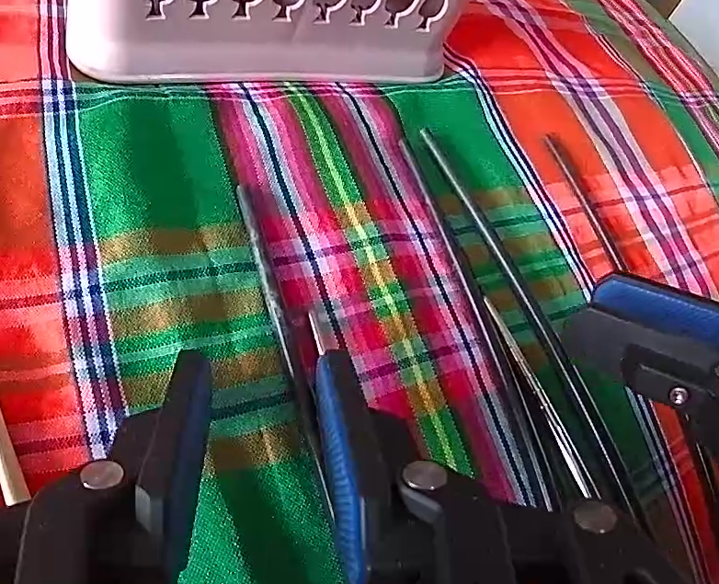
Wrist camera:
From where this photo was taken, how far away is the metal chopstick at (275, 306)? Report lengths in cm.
14.1 cm
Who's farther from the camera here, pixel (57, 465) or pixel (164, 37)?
pixel (164, 37)
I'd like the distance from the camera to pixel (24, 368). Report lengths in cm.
11.2 cm
